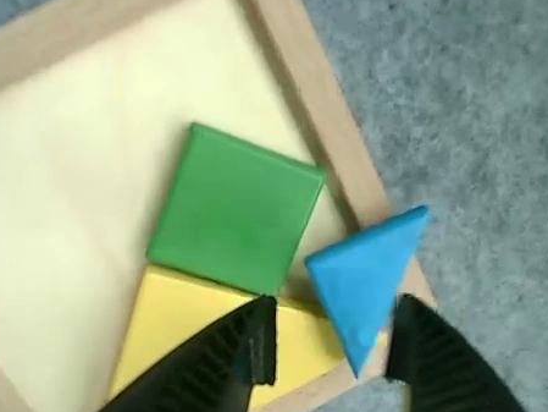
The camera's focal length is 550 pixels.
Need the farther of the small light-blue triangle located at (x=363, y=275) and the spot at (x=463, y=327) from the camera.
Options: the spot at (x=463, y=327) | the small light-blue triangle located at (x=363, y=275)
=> the spot at (x=463, y=327)
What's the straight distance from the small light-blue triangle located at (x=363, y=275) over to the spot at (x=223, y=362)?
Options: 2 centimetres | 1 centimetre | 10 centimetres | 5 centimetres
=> 5 centimetres
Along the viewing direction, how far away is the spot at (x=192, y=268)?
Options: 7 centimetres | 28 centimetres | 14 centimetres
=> 14 centimetres
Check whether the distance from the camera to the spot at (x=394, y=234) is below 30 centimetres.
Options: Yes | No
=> Yes
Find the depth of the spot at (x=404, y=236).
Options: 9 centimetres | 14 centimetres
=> 14 centimetres
